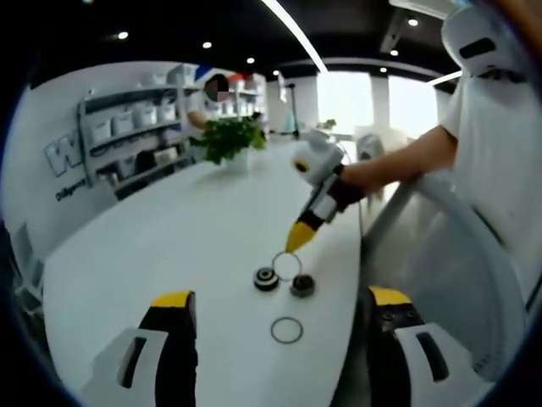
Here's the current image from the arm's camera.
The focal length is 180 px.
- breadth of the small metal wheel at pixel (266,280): 3.8 cm.
